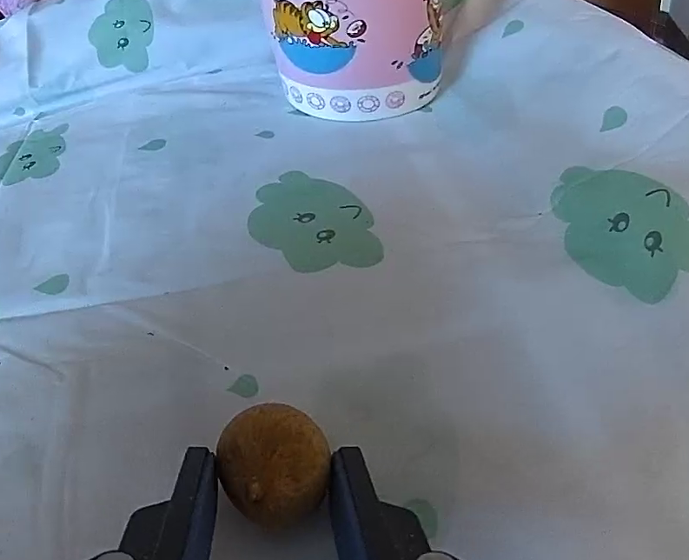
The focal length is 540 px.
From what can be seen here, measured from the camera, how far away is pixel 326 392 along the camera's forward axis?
0.472 feet

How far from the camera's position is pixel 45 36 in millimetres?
289

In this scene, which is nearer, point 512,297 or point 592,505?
point 592,505

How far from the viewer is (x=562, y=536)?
0.11 m

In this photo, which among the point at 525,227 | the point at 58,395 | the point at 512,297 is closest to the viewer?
the point at 58,395

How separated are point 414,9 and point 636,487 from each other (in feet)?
0.67

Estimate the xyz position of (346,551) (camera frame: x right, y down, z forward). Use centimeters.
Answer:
(0.2, 5.0, 9.1)

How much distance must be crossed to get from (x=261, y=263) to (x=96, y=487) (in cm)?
9.2

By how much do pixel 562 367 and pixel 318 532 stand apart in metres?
0.08

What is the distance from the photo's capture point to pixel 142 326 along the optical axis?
0.530 feet

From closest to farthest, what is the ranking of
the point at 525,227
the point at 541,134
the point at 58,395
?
1. the point at 58,395
2. the point at 525,227
3. the point at 541,134

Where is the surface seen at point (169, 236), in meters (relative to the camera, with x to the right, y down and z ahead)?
(-0.066, -0.017, 0.194)

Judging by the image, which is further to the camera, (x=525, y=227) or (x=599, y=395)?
(x=525, y=227)

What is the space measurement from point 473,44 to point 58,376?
0.827ft

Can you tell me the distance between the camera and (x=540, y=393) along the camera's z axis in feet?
0.46

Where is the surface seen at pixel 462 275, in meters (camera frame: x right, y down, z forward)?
(0.039, -0.002, 0.174)

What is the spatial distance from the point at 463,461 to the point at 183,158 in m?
0.18

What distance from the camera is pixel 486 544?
11.1cm

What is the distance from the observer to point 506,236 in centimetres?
18.4

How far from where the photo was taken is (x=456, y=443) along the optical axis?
0.13 m

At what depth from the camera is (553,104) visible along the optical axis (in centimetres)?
21.4

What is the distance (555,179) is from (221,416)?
14.5 centimetres
